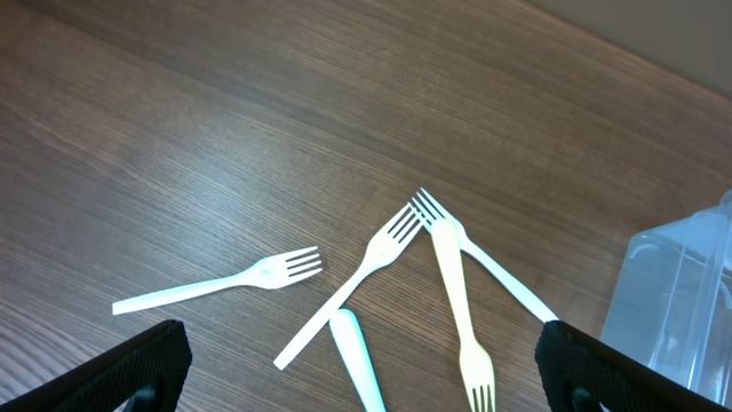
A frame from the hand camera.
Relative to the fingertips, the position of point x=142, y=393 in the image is lower.
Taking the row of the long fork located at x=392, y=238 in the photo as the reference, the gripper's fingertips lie below it.
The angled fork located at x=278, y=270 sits 22.7 centimeters from the gripper's fingertips.
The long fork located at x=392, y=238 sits 23.3 centimeters from the gripper's fingertips.
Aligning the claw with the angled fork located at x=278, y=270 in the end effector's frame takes 7.3 centimeters to the left and 11.2 centimeters down.
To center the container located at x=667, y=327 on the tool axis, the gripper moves 21.4 centimeters to the right and 11.9 centimeters down.
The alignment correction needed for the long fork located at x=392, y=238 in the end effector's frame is 2.3 centimeters to the right and 9.7 centimeters down.
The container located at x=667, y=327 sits 27.5 centimeters from the gripper's fingertips.
